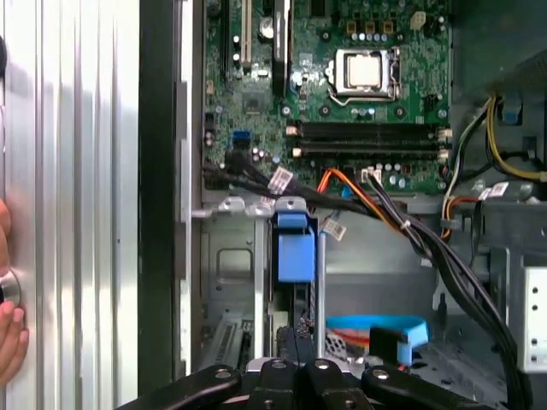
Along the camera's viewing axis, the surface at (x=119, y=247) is 35 cm out.
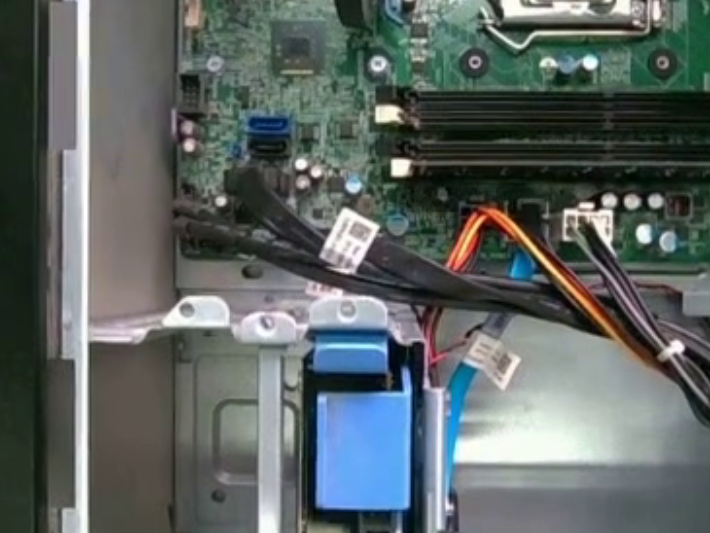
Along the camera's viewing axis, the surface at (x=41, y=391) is 16 cm out.
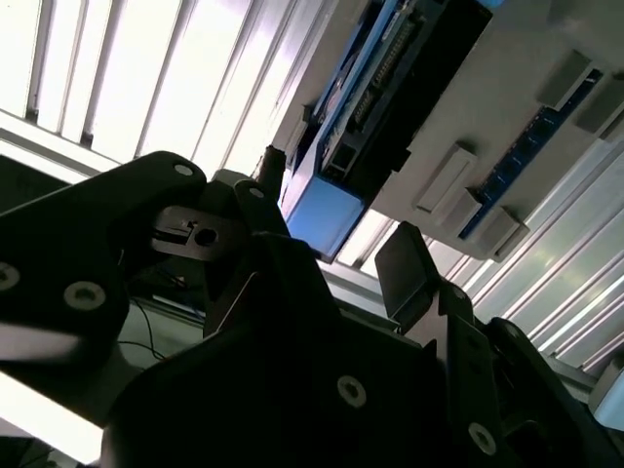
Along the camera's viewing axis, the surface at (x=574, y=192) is 30 cm out.
